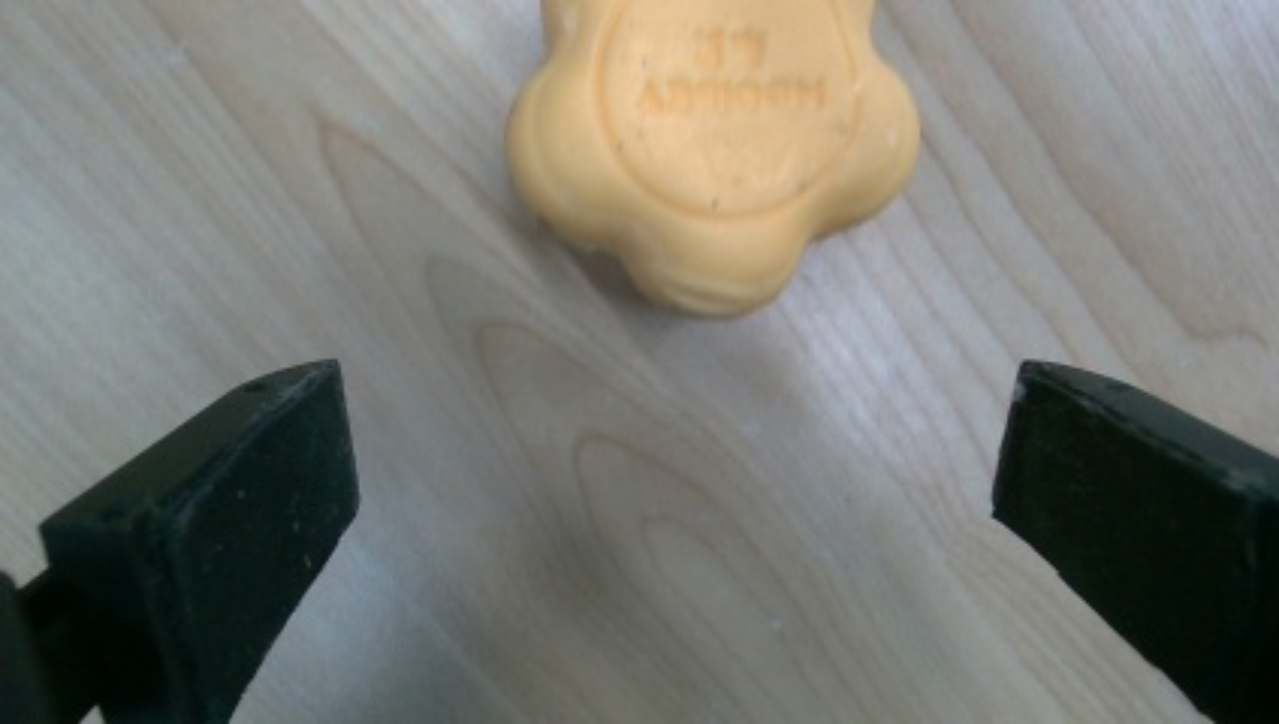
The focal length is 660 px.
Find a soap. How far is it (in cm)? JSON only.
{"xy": [713, 137], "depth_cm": 8.8}
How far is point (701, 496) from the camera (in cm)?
12.6
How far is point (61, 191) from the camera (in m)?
0.115
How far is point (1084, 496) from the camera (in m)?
0.074
